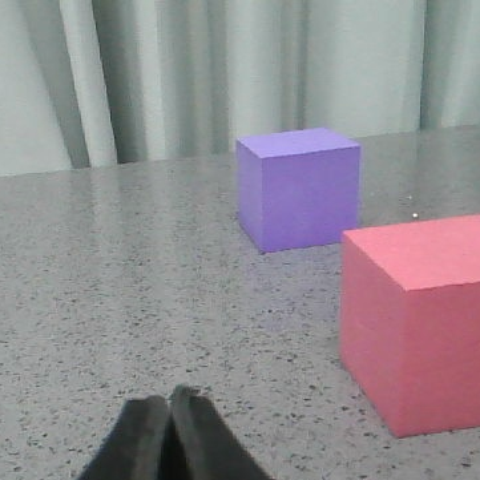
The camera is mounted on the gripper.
[request] Suppose a calibration error shifted a marker from the matte pinkish-red foam cube near (459,306) to the matte purple foam cube near (299,176). In which direction is the shift, right or left? Answer in JSON.
[reply] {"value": "left"}
[request] In a mirrored copy of this image, which would be further right, the matte purple foam cube near (299,176) or the matte pinkish-red foam cube near (459,306)? Answer in JSON.
[reply] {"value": "the matte purple foam cube"}
